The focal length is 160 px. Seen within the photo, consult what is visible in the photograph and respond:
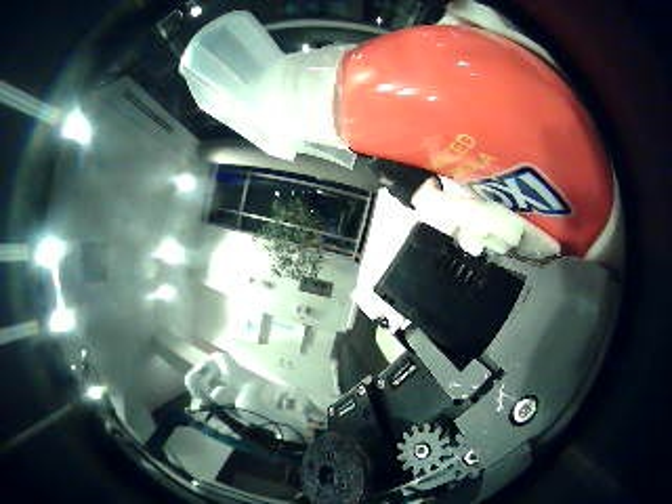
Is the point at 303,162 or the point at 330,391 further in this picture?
the point at 330,391

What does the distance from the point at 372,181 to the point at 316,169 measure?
99.6 cm

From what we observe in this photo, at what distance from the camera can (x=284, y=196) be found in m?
3.624

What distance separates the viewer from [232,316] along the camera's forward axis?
10.796 feet

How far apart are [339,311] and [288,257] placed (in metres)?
1.824

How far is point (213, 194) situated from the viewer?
3.246 m

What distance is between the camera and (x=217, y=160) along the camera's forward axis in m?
2.476

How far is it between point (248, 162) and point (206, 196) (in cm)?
168.5

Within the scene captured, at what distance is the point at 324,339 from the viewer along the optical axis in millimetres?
3628

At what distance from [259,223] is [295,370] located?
12.481 ft

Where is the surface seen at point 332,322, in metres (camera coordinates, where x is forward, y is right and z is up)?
(3.466, -0.062, -1.683)

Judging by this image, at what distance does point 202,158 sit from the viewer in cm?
238.2

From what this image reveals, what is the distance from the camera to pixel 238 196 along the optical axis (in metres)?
3.473

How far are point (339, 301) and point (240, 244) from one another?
256.7cm

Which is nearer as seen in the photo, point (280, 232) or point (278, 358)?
point (280, 232)

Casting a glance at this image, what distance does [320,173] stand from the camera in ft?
8.341

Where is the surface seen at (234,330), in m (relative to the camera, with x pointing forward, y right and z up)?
(3.292, -2.513, -2.042)

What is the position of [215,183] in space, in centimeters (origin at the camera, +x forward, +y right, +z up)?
(323.2, -299.3, 161.3)

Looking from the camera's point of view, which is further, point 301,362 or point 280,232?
point 301,362

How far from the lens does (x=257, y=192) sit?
3.548 meters

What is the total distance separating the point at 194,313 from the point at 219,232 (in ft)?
7.659
